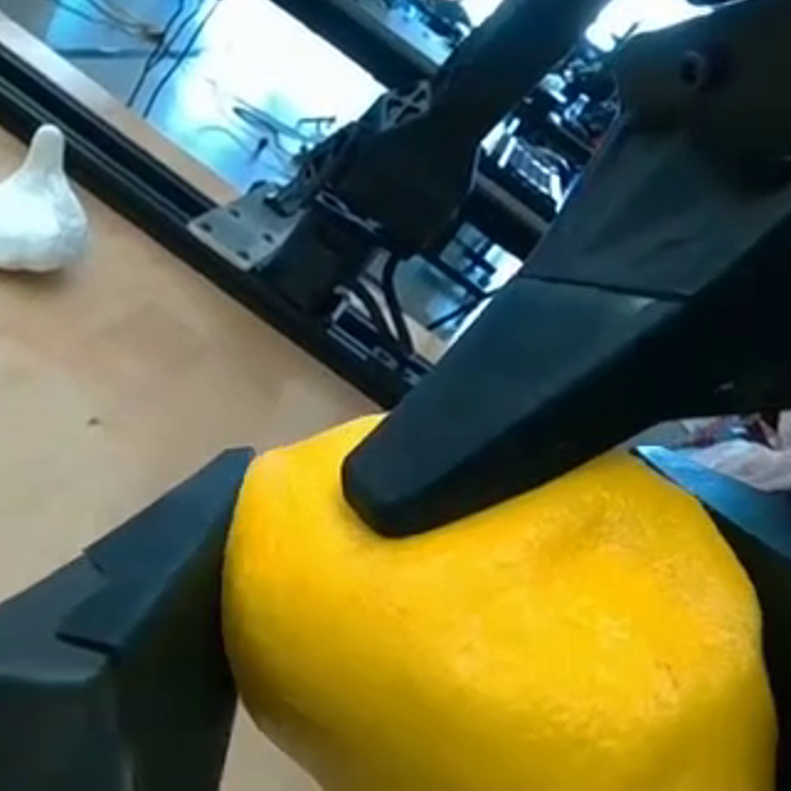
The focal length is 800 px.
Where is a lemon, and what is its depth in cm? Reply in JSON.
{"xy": [518, 651], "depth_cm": 6.9}
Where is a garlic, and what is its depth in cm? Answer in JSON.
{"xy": [30, 223], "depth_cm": 39.2}
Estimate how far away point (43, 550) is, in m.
0.290
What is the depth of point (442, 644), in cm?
7.0
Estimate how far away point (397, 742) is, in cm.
7.0
